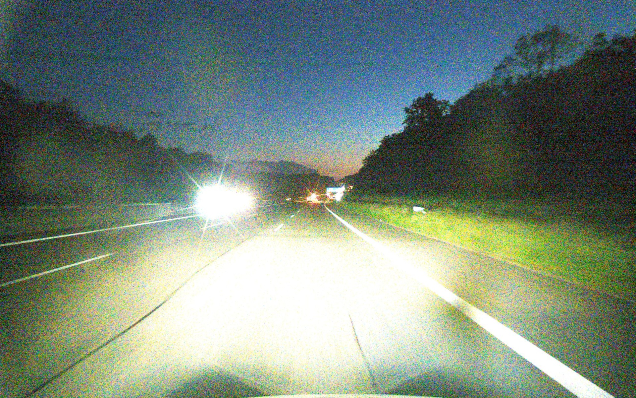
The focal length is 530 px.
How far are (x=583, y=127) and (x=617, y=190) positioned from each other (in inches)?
98.2

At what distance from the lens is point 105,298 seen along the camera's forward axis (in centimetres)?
805

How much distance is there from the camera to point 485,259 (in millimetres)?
14259

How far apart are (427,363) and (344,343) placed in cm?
101

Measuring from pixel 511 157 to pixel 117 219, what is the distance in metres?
21.8

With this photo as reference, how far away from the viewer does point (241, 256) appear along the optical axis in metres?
14.2

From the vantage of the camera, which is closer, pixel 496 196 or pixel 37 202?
pixel 496 196

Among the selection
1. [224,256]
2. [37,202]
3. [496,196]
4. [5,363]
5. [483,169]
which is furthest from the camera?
[37,202]

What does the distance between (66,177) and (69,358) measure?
72.2 m

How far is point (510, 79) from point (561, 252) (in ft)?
208

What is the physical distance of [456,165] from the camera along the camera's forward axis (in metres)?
39.5

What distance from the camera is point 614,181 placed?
19222 millimetres

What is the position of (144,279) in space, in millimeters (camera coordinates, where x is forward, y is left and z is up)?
(9968, 3324, -1484)

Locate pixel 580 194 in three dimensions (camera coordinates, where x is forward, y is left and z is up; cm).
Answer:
(2040, -983, 3)

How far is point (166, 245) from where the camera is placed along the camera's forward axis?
16681 millimetres

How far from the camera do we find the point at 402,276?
1099 centimetres

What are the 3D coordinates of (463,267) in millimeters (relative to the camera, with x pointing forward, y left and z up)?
(12611, -3302, -1606)

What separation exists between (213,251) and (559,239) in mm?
9088

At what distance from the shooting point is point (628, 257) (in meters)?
9.95

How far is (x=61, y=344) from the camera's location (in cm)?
557

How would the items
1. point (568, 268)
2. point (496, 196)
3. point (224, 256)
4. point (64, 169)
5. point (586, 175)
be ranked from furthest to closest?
point (64, 169) > point (496, 196) > point (586, 175) > point (224, 256) > point (568, 268)

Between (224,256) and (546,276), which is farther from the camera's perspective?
(224,256)

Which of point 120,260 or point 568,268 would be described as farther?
point 120,260
